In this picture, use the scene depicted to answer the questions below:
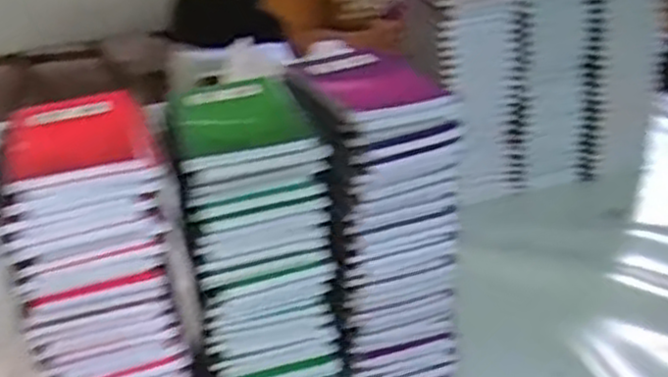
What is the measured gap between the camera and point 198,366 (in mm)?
587

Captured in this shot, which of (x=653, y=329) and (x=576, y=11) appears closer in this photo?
(x=653, y=329)

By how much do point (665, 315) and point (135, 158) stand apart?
21.41 inches

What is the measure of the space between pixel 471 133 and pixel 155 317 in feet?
1.747

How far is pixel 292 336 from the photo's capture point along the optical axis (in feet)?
1.963

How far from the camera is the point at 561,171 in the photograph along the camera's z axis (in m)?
1.014

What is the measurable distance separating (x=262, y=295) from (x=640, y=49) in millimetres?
677

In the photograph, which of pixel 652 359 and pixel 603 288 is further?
pixel 603 288

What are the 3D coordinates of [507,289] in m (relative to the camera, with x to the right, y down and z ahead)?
(0.184, 0.106, 0.817)

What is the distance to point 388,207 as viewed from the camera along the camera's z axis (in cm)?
57.5

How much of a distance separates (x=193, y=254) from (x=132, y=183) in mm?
73

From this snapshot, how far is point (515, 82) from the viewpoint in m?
0.949

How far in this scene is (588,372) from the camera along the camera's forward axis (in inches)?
27.98

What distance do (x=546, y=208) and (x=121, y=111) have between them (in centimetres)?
60.7

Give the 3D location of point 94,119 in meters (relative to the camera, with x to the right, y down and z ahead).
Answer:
(-0.165, -0.048, 0.559)

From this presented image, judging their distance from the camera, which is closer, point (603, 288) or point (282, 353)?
point (282, 353)

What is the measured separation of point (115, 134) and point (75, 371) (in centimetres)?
16.4

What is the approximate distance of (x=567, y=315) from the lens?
2.594 feet

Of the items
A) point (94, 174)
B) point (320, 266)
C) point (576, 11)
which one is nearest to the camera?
point (94, 174)

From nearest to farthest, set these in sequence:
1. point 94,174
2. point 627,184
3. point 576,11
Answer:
1. point 94,174
2. point 576,11
3. point 627,184

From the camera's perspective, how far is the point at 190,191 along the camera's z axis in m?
0.525

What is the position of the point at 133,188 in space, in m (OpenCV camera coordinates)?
(-0.125, 0.000, 0.504)

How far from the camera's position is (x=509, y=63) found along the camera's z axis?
93.4 cm
